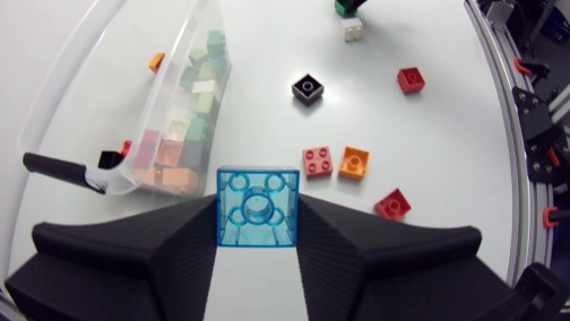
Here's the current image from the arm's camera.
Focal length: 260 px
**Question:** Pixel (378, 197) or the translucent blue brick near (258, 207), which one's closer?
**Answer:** The translucent blue brick near (258, 207) is closer to the camera.

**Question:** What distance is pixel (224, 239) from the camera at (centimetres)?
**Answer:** Estimated at 10.1 cm.

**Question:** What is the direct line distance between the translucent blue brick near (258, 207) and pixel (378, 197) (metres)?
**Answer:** Around 0.232 m.

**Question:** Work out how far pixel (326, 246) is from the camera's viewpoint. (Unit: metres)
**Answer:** 0.070 m or so.

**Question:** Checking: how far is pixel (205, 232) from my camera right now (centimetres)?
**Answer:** Close to 8.3 cm.

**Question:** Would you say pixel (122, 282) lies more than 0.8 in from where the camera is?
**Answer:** yes

